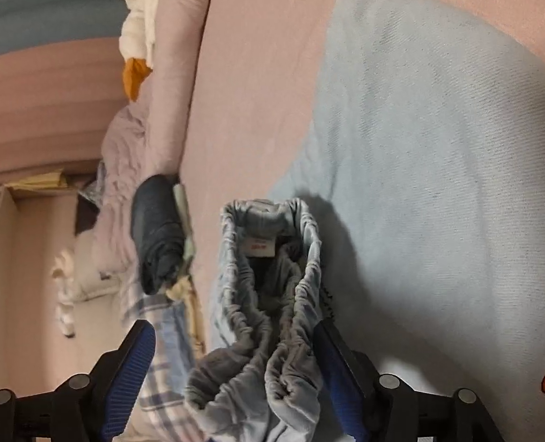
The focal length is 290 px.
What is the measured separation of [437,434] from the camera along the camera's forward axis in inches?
2.43

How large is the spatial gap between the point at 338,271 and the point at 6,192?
181.8cm

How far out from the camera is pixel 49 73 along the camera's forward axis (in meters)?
0.90

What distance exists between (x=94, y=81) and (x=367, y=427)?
150.4cm

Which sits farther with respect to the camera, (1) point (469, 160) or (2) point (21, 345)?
(2) point (21, 345)

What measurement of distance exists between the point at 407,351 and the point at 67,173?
1807 mm

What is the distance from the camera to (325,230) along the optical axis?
0.516 feet

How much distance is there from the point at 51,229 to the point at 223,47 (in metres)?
1.52

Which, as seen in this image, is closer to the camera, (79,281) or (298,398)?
(298,398)

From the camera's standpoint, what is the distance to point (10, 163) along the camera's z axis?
3.575 ft

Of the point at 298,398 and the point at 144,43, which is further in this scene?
the point at 144,43

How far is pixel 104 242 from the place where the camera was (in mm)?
905

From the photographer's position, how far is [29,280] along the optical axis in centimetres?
105.4

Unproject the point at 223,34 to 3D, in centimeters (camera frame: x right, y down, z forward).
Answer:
(-5.4, -24.3, 31.1)

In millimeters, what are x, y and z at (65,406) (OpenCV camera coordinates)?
(-54, 49, 50)

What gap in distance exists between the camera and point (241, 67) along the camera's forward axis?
0.27 m

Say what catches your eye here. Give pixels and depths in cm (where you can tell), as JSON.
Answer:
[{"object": "folded pants", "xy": [298, 373], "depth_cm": 9.9}, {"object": "gathered waistband", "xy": [269, 350]}]

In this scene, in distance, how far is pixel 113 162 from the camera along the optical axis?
3.539 feet
